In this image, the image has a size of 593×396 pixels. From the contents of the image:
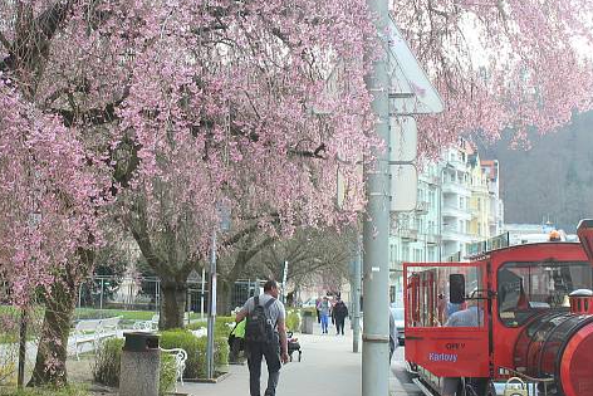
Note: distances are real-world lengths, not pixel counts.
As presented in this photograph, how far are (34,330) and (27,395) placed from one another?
2237 mm

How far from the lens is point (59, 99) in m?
9.95

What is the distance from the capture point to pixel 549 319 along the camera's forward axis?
10649 mm

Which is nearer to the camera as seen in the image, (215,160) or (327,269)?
(215,160)

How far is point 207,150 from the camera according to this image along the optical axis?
8853 mm

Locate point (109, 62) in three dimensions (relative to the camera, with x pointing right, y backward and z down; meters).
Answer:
(-1.55, -7.92, -1.13)

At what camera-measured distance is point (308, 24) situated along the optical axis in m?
7.56

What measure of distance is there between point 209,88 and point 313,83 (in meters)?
0.90

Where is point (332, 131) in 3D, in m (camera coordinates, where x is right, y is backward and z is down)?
(0.28, -7.75, -0.53)

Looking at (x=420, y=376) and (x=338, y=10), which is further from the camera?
(x=420, y=376)

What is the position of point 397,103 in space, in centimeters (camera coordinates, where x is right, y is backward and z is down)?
(80, -773, -75)

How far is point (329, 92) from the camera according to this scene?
7424 millimetres

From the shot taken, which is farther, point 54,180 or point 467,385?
point 467,385

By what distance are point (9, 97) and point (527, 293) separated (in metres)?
7.45

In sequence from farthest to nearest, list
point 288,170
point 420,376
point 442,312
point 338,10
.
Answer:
point 420,376 → point 442,312 → point 288,170 → point 338,10

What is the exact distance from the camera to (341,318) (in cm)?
4829

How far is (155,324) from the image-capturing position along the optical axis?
3105cm

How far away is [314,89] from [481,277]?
4.85 metres

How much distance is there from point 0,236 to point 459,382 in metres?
7.67

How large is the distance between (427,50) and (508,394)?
378 cm

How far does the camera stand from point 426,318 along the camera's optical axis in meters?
16.2

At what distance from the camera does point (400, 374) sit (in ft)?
78.4

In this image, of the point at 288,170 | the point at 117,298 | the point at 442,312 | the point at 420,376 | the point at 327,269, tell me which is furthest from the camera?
the point at 117,298
